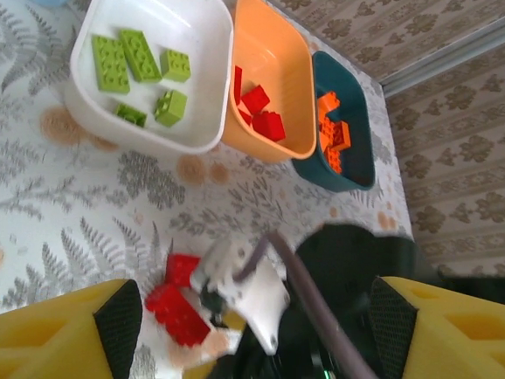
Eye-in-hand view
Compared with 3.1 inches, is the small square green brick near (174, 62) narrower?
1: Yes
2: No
1: Yes

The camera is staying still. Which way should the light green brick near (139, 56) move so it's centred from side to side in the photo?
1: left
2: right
2: right

